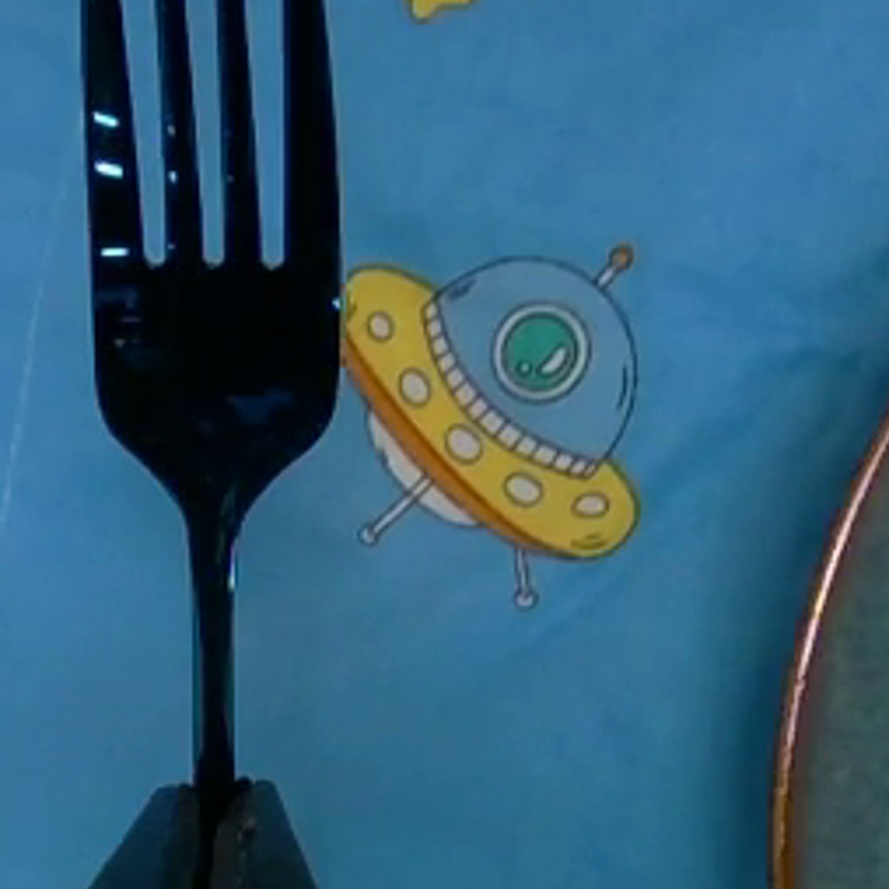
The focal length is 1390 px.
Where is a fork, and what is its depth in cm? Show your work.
Location: (211, 355)
Edges: (96, 320), (337, 310)
Size in pixels = √((337 − 96)² + (320 − 310)²) = 241 px
Real size ≈ 2.4 cm
Depth = focal length × real size / size in pixels = 1390 × 2.4 / 241 = 13.8 cm
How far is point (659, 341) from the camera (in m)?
0.194
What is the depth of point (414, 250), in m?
0.206
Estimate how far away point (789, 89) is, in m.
0.187
